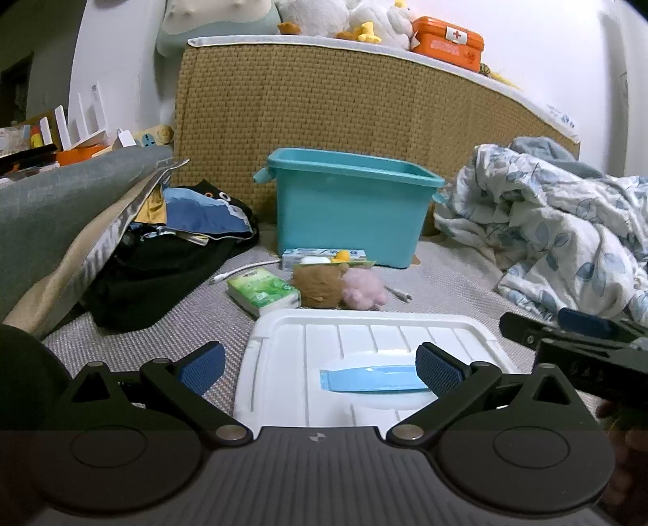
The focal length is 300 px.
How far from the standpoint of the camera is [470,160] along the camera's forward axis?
53.1 centimetres

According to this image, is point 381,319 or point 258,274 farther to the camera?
point 258,274

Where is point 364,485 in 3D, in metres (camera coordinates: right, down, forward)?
(0.008, 0.037, 0.043)

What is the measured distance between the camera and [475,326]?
0.308 m

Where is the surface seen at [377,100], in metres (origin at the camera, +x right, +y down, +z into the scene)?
(0.127, -0.376, 0.584)

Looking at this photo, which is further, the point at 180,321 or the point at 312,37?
the point at 312,37

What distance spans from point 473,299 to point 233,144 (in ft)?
1.804

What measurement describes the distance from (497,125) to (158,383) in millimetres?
847

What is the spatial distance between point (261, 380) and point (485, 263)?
17.90 inches

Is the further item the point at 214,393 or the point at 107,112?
the point at 107,112

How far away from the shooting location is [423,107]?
59.5 cm

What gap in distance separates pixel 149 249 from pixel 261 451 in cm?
38.1

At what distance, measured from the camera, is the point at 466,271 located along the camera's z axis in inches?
19.28

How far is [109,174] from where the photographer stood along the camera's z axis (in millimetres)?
339

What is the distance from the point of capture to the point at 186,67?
514 millimetres

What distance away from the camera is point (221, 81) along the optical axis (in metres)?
0.536

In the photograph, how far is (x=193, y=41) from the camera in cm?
49.0

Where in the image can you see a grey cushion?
(60,194)
